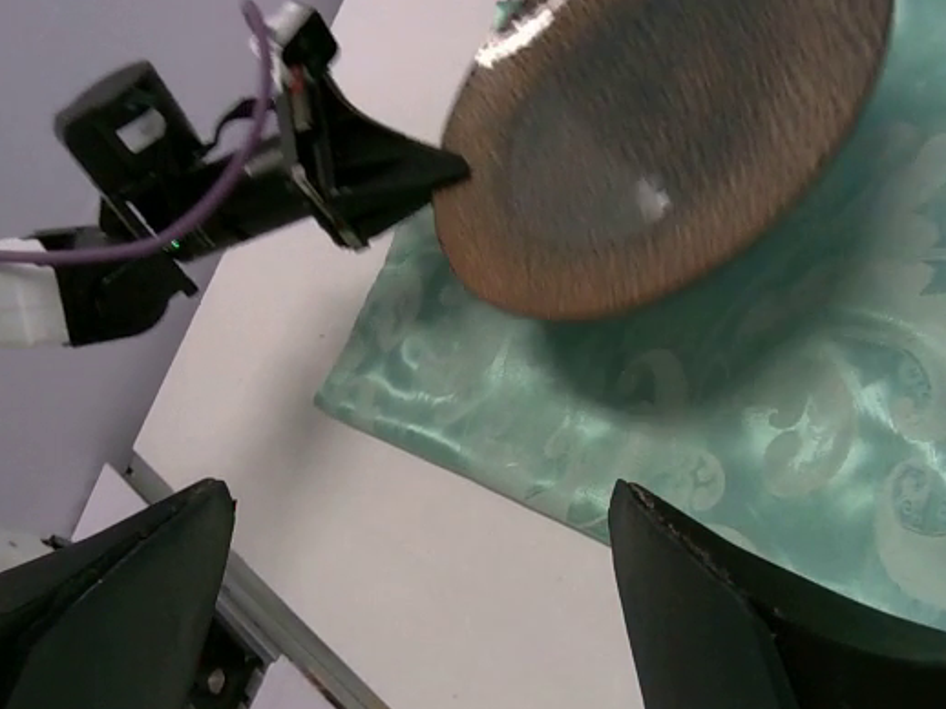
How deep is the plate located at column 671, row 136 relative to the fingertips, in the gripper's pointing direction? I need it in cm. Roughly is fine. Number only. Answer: 25
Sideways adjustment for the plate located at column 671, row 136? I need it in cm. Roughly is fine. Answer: right by 12
